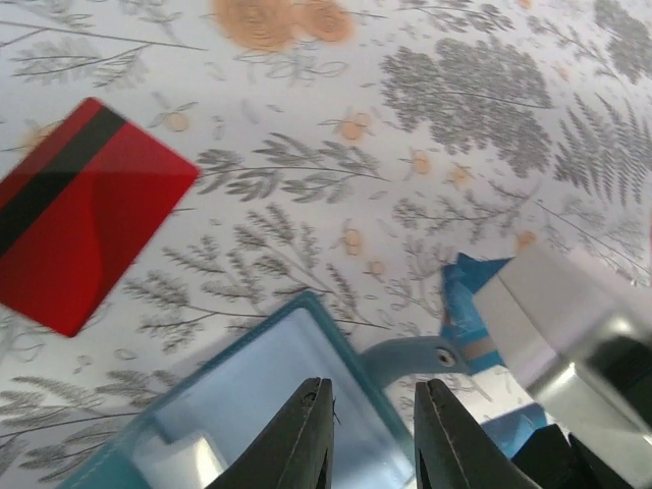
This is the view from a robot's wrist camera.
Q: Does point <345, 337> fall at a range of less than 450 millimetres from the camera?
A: Yep.
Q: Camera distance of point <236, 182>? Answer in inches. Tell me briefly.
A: In camera coordinates, point <236, 182> has a depth of 8.3 inches.
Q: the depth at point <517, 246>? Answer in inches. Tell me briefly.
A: From where the picture was taken, point <517, 246> is about 10.8 inches away.
